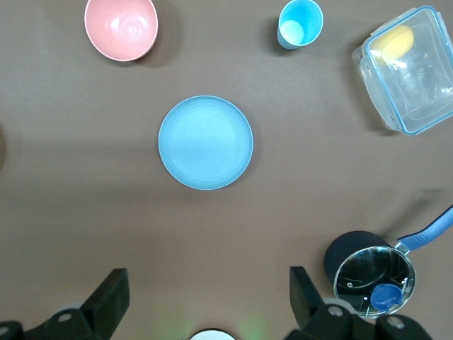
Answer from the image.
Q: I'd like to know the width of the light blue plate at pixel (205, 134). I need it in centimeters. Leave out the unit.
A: 20.3
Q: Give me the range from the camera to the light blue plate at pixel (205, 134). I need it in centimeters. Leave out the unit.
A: 59.6
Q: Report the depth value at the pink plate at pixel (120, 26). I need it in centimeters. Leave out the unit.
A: 54.3
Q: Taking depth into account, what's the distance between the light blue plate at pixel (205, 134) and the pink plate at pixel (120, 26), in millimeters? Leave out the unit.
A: 272
